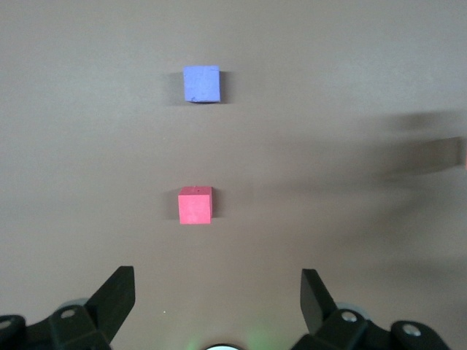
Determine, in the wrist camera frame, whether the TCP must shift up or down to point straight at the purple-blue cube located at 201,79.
Up, in the image.
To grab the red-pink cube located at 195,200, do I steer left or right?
I'd say left.
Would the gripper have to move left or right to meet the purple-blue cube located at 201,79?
left
